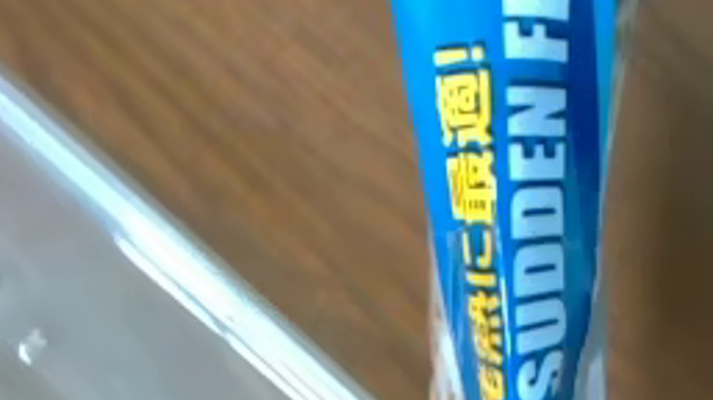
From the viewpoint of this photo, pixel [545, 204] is 0.08 m away.
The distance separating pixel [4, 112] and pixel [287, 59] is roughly 0.12 m.
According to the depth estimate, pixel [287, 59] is 0.45 m from the camera.
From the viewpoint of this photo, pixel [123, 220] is 0.42 m away.
